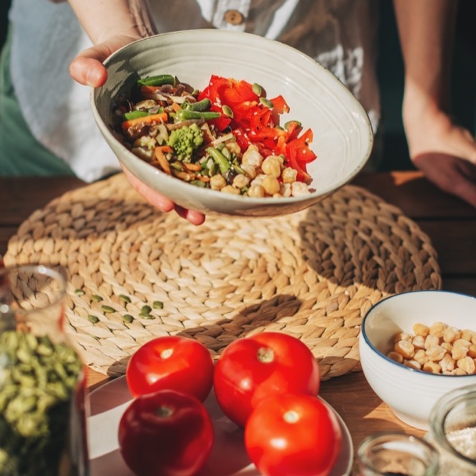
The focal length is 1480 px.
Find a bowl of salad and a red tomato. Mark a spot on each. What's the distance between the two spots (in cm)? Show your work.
Bowl of salad: pixel (231, 122), depth ≈ 115.9 cm
Red tomato: pixel (262, 372), depth ≈ 101.4 cm
Difference across the image ≈ 17.7 cm
Depth difference = 115.9 - 101.4 = 14.5 cm
Distance = √(difference across the image² + depth difference²) = √(17.7² + 14.5²) = 22.9 cm
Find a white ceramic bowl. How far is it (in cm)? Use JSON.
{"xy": [265, 71], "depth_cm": 117.2}
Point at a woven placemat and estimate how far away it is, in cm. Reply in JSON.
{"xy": [224, 272], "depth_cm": 120.8}
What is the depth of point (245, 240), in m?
1.256
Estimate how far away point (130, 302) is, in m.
1.167
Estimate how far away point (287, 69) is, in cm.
116.4
